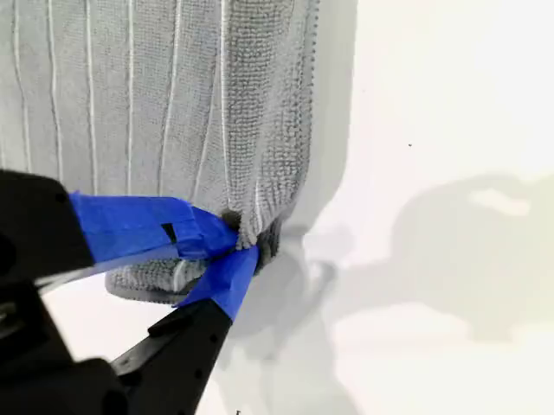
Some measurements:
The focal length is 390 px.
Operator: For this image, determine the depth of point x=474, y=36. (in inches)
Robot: About 4.9 in.
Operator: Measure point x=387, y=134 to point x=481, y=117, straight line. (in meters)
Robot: About 0.031 m.
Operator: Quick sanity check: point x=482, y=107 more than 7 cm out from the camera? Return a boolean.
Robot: True
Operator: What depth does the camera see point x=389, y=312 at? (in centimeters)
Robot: About 16.2 cm.
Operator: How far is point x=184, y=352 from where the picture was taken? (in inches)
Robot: About 3.4 in.
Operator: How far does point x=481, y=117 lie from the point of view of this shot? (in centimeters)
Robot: About 12.8 cm.
